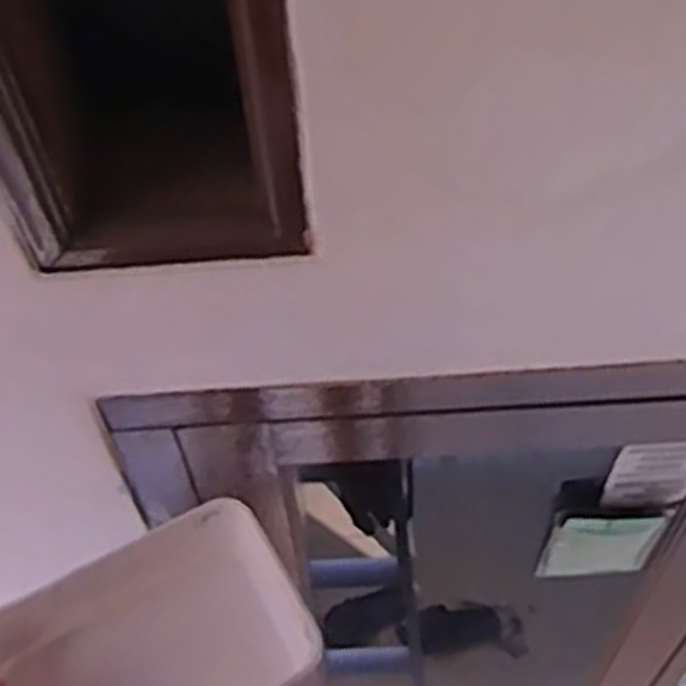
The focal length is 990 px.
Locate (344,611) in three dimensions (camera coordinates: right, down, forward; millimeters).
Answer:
(5, 779, 2855)

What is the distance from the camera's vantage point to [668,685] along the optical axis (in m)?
1.258

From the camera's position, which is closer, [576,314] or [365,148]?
[365,148]

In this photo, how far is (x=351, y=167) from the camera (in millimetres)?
515

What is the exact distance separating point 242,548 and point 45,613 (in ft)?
0.369

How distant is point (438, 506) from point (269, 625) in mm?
2326

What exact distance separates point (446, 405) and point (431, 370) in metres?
0.052

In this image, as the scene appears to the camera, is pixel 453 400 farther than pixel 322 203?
Yes

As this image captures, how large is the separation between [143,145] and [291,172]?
3.81 inches

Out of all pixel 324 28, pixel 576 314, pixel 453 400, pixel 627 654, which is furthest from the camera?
pixel 627 654

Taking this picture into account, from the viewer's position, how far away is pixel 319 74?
465mm

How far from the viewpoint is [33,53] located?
20.15 inches

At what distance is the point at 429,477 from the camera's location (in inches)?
109.96

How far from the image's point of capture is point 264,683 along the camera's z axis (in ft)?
1.612

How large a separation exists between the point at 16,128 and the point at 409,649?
6.087 ft

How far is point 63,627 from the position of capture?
54.2 centimetres

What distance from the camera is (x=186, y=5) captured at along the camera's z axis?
0.535 meters

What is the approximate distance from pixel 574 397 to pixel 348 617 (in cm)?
229.3

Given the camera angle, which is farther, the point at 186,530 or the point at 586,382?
the point at 586,382

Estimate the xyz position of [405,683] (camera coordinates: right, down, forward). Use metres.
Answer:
(0.138, 0.746, 2.160)

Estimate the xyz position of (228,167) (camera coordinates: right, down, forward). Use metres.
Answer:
(-0.065, -0.099, 0.559)

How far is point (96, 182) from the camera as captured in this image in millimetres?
557

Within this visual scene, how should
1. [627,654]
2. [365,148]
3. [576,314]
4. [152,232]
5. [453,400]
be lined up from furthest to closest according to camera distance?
[627,654], [453,400], [576,314], [152,232], [365,148]
